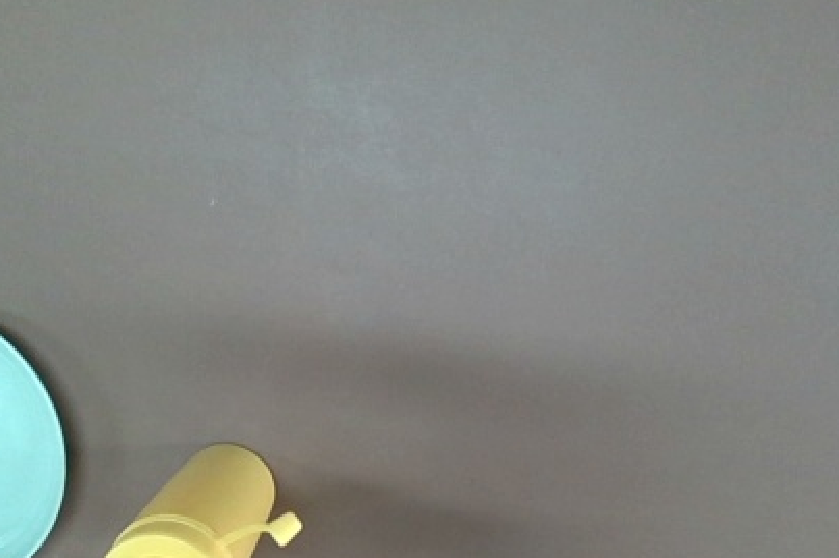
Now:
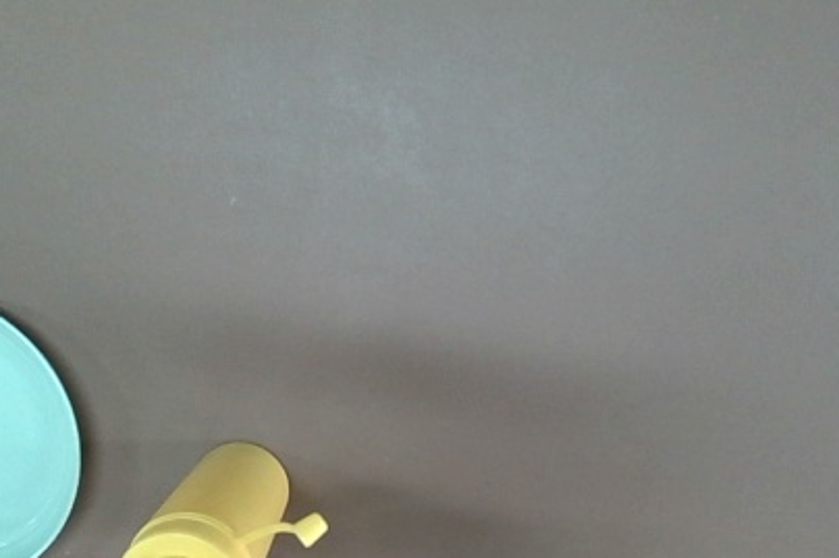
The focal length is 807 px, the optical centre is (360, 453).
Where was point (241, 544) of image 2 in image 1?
[222, 545]
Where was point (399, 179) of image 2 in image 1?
[377, 178]
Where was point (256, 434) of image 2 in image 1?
[241, 436]
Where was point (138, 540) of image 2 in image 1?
[118, 542]
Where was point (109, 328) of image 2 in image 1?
[91, 333]
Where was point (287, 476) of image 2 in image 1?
[273, 476]
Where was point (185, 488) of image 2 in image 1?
[168, 490]
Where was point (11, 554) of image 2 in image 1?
out of view
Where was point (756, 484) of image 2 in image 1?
[742, 476]
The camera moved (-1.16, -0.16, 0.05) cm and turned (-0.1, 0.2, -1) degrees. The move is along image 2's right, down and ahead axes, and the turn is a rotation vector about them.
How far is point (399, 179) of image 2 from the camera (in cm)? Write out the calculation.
Same point in image 1: (377, 178)
Lens distortion: small
Without the rotation = (377, 178) rotated by (0.1, -0.2, 1) degrees = (379, 177)
Shift in x = 379 - 399 = -20 px
Pixels from centre = 379 - 360 = 19 px
Depth = (focal length × move right - pixels from centre × move ahead) / shift = (807 × (-1.16) - 19 × 0.05) / (-20) = (-936.12 - 0.95) / (-20) = -937.07 / (-20) = 46.9 cm
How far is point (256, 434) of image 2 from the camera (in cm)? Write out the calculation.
Same point in image 1: (241, 436)
Lens distortion: small
Without the rotation = (241, 436) rotated by (0.1, -0.2, 1) degrees = (238, 432)
Shift in x = 238 - 256 = -18 px
Pixels from centre = 238 - 360 = -122 px
Depth = (focal length × move right - pixels from centre × move ahead) / shift = (807 × (-1.16) - (-122) × 0.05) / (-18) = (-936.12 - (-6.1)) / (-18) = -930.02 / (-18) = 51.7 cm
